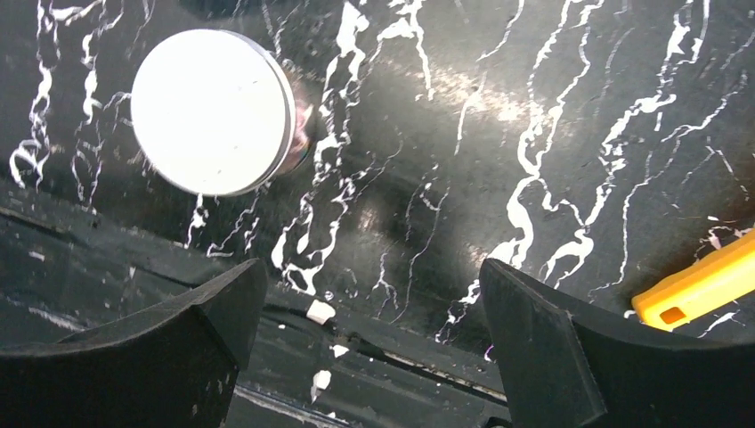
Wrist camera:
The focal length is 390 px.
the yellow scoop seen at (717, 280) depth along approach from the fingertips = 0.034m
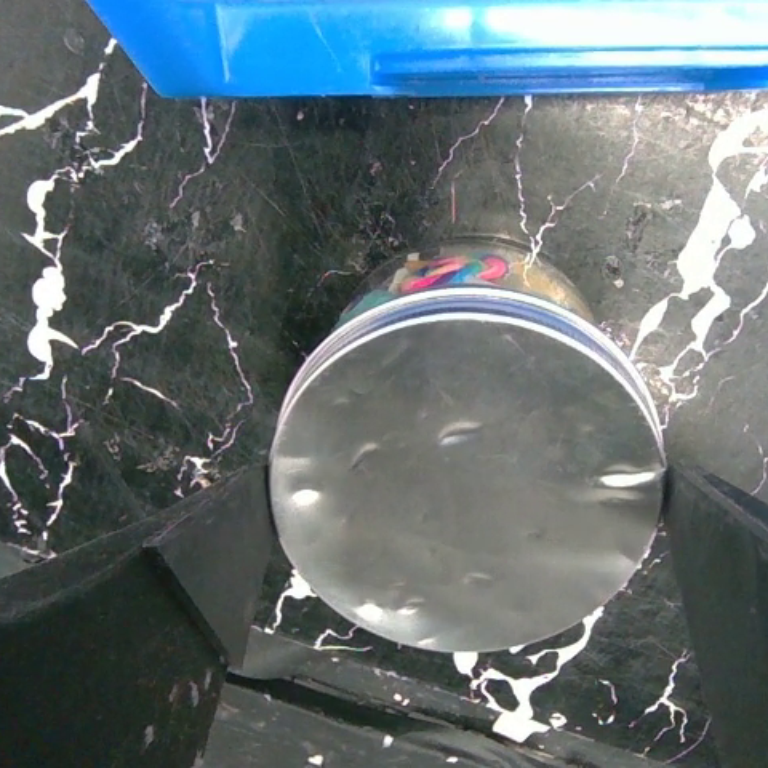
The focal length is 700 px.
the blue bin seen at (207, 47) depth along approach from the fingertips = 0.036m
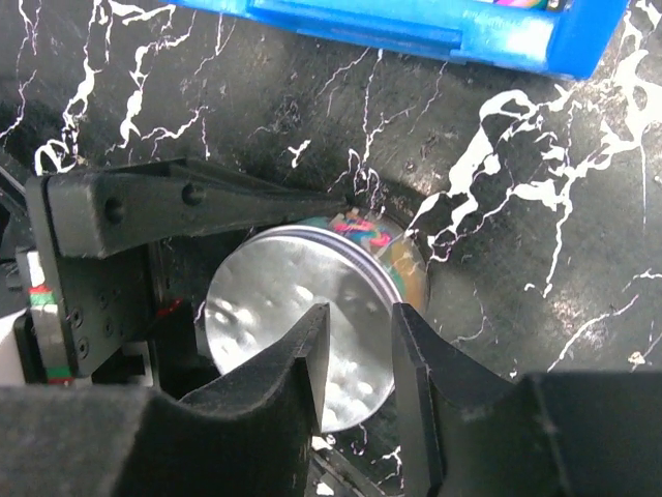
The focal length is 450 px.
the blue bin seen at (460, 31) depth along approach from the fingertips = 0.054m
